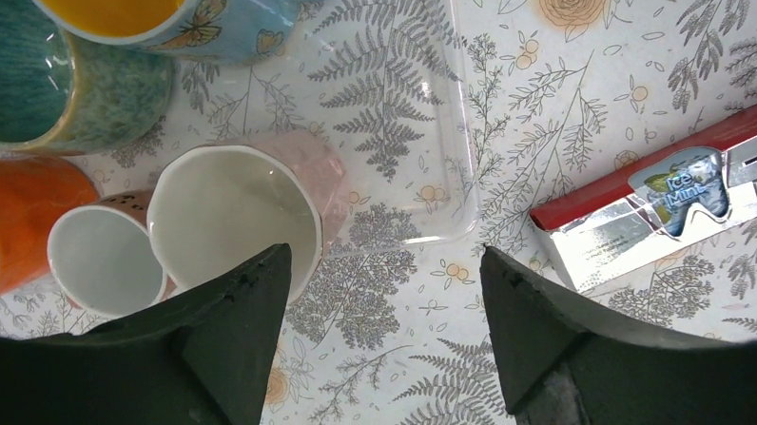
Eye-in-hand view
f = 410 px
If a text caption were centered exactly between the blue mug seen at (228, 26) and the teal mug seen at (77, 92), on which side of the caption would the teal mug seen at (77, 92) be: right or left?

left

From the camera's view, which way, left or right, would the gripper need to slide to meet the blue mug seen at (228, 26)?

left

